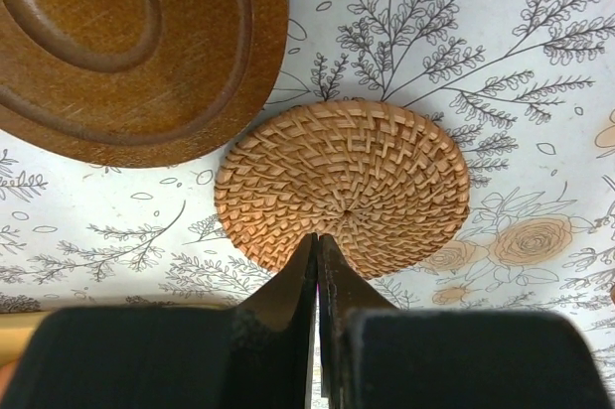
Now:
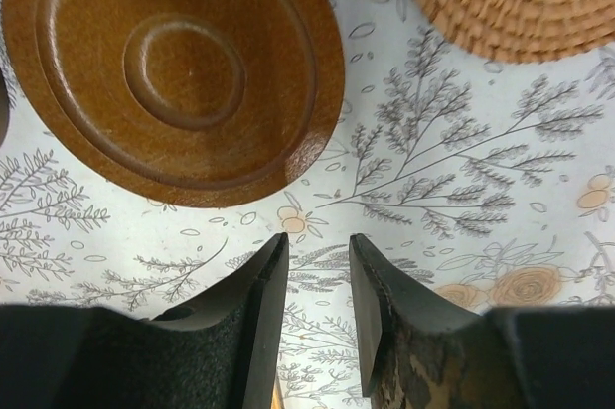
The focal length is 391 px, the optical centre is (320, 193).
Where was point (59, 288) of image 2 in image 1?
[15, 262]
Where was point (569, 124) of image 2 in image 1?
[588, 40]
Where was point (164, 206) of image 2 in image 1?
[105, 168]
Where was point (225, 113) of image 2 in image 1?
[144, 48]
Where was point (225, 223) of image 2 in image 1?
[179, 184]
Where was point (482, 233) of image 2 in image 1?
[479, 182]
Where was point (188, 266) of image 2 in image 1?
[148, 233]
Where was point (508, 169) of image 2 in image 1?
[509, 103]
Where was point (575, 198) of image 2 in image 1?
[592, 135]
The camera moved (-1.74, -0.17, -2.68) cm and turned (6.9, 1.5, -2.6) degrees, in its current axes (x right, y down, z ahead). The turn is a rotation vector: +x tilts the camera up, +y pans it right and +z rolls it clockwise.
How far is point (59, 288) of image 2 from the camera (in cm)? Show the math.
In image 1: (15, 262)
Lens distortion: small
Corrected for the turn = (15, 262) rotated by (-6.9, -1.5, 2.6) degrees = (-15, 299)
Shift in x = -15 - 59 = -74 px
Pixels from centre = -15 - 320 = -335 px
Depth = (focal length × move right - pixels from centre × move ahead) / shift = (391 × (-1.74) - (-335) × (-2.68)) / (-74) = (-680.34 - 897.8) / (-74) = -1578.14 / (-74) = 21.3 cm
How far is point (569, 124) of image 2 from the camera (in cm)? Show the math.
In image 1: (588, 40)
Lens distortion: small
Corrected for the turn = (588, 40) rotated by (-6.9, -1.5, 2.6) degrees = (569, 105)
Shift in y = 105 - 124 = -19 px
Pixels from centre = 105 - 193 = -88 px
Depth = (focal length × move down - pixels from centre × move ahead) / shift = (391 × (-0.17) - (-88) × (-2.68)) / (-19) = (-66.47 - 235.84) / (-19) = -302.31 / (-19) = 15.9 cm
